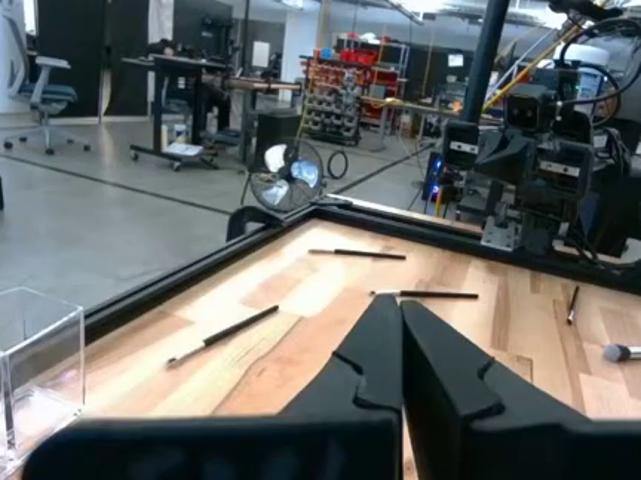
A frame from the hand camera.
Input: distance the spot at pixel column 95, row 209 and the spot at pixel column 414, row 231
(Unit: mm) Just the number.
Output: 2153
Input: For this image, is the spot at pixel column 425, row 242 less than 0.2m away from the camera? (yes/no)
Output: no
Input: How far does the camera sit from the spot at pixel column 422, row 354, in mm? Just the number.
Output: 78
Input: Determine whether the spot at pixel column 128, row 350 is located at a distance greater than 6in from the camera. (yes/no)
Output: yes
